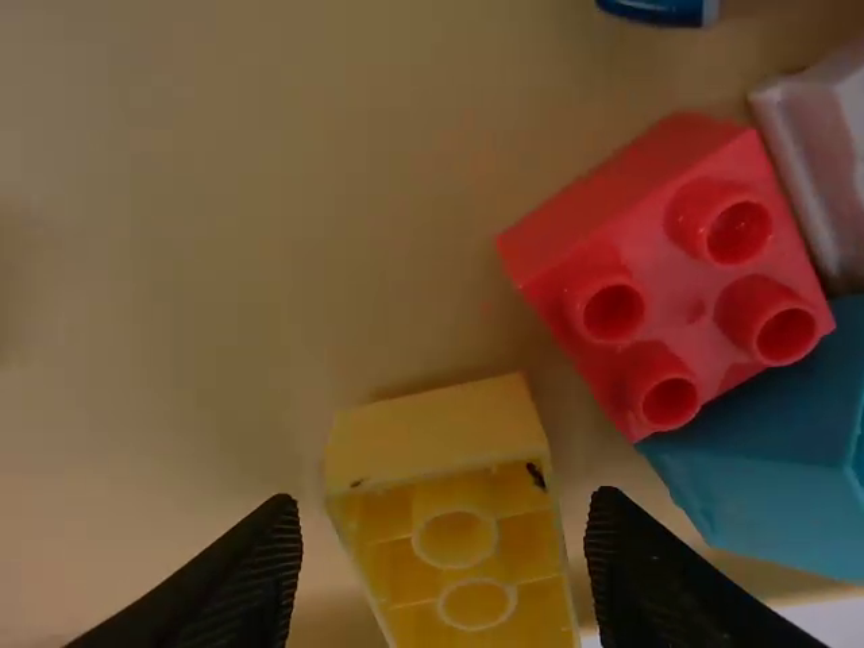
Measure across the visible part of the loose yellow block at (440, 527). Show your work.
Physical size ≈ 3.3 cm
Edge pixels: (343, 544), (558, 507)
Size in pixels = √((558 − 343)² + (544 − 507)²) = 218 px
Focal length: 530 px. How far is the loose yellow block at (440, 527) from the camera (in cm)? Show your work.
Depth = focal length × physical size / size in pixels = 530 × 3.3 / 218 = 8.0 cm
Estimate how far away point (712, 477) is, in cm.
8.2
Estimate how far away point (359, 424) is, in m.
0.088
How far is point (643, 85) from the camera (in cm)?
7.4
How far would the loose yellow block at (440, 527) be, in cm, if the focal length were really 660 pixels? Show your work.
Depth = focal length × physical size / size in pixels = 660 × 3.3 / 218 = 10.0 cm
